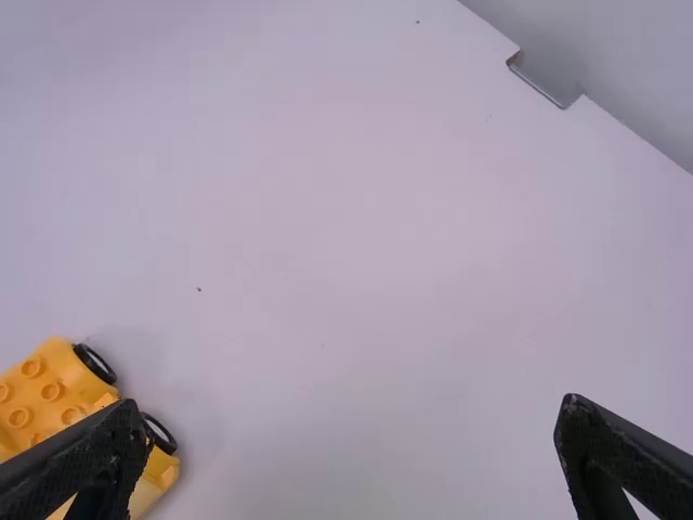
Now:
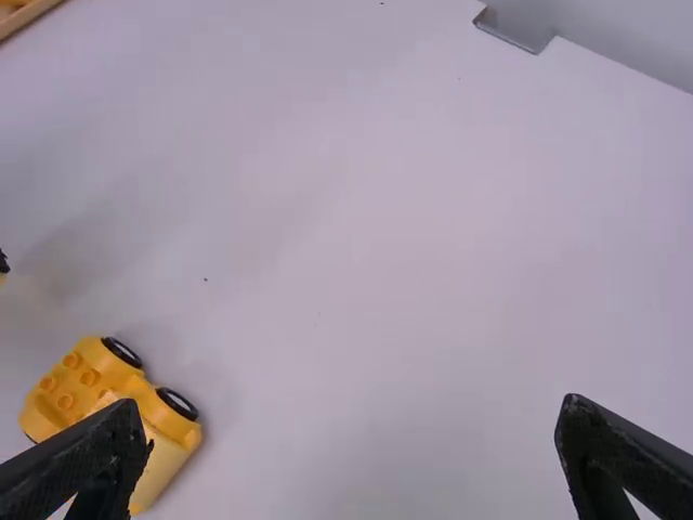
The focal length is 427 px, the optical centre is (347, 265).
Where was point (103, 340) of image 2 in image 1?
[74, 347]
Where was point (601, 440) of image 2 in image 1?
on the gripper
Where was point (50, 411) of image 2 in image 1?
[1, 428]
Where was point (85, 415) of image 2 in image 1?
[42, 437]
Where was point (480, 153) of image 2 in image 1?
[501, 200]
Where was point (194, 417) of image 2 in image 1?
[172, 450]
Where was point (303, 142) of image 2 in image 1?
[322, 155]
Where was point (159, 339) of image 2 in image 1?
[138, 351]
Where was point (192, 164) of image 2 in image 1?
[197, 156]
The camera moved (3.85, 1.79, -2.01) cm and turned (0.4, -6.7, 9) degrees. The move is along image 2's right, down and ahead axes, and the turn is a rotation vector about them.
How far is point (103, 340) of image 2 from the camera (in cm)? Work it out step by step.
In image 1: (74, 347)
Lens distortion: small
Corrected for the turn = (74, 347) rotated by (-0.4, 6.7, -9) degrees = (154, 380)
Parallax in x = 154 - 103 = 51 px
Pixels from centre = 154 - 347 = -193 px
Depth = (focal length * move right - pixels from centre * move ahead) / parallax = (427 * 3.85 - (-193) * (-2.01)) / 51 = (1643.95 - 387.93) / 51 = 1256.02 / 51 = 24.6 cm
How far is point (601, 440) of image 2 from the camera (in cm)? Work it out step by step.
In image 1: it moves with the camera, so can't triangulate
Depth ≈ 7.8 cm
